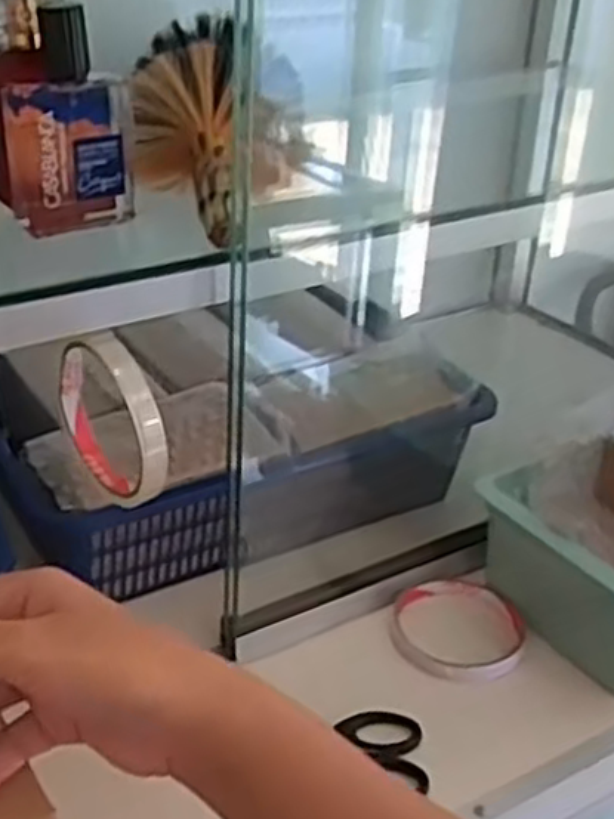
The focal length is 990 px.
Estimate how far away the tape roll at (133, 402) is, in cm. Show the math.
Opposite edges: (76, 339), (147, 502)
True size ≈ 8.9 cm
Apparent size = √((147 − 76)² + (502 − 339)²) = 178 px
Distance from the camera = focal length × true size / apparent size = 990 × 8.9 / 178 = 49.5 cm
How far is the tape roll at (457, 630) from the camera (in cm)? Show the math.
Opposite edges: (390, 630), (526, 630)
True size ≈ 8.3 cm
Apparent size = 526 − 390 = 136 px
Distance from the camera = focal length × true size / apparent size = 990 × 8.3 / 136 = 60.4 cm
